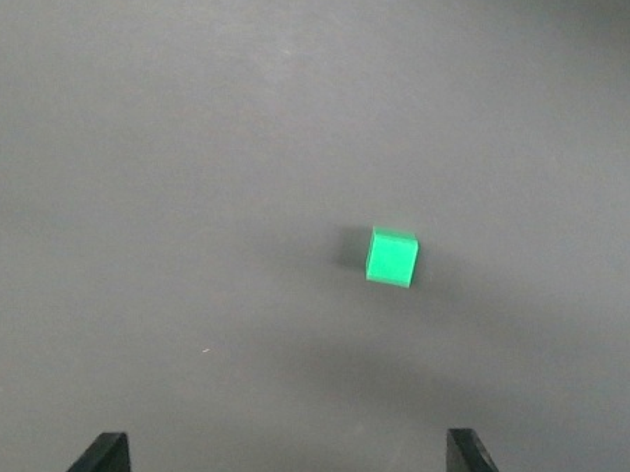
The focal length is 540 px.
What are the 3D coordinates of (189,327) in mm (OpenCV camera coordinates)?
(-112, 82, 483)

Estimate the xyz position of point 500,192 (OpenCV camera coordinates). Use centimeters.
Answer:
(15.3, -3.6, 44.5)

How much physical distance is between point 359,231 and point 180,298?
16.8 centimetres

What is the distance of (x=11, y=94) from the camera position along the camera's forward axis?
0.452m

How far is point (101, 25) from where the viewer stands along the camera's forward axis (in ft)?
1.435

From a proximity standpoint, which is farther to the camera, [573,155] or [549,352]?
[549,352]

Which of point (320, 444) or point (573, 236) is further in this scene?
point (320, 444)

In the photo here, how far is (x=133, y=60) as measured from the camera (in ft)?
1.447

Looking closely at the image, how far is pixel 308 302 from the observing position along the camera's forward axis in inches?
18.63

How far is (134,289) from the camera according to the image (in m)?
0.479

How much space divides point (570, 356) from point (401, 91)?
27.4 cm

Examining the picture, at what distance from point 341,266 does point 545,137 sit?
196 millimetres

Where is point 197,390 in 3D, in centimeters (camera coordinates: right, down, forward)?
(-10.8, 14.3, 49.5)

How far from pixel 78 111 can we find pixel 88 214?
3.38 inches

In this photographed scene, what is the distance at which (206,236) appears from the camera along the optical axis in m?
0.467

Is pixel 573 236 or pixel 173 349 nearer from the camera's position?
pixel 573 236

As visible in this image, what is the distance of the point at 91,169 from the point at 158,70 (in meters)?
0.101

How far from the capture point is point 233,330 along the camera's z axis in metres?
0.482

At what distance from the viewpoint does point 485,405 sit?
0.483 meters

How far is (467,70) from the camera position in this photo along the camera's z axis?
428 millimetres

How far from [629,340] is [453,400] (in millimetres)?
162
